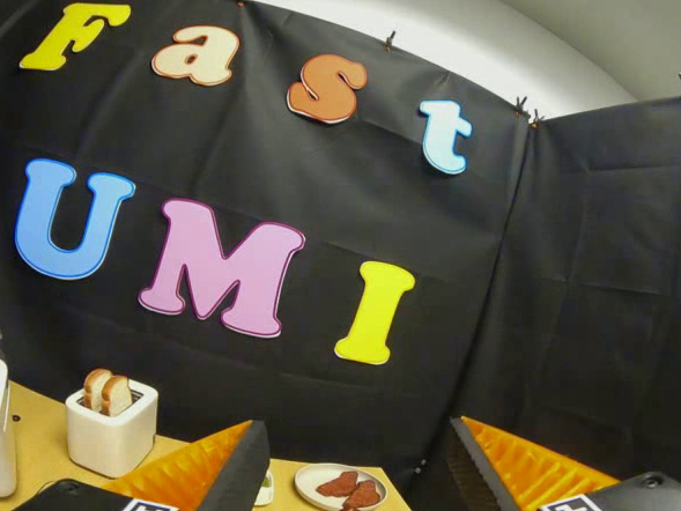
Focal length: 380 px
depth of point (503,171) = 1.203 metres.
depth of point (364,128) = 1.038 metres.
depth of point (555,416) = 0.743 metres.
depth of point (435,117) = 1.127 metres.
depth of point (353,26) = 1.190 metres.
depth of point (267,219) = 0.910 metres.
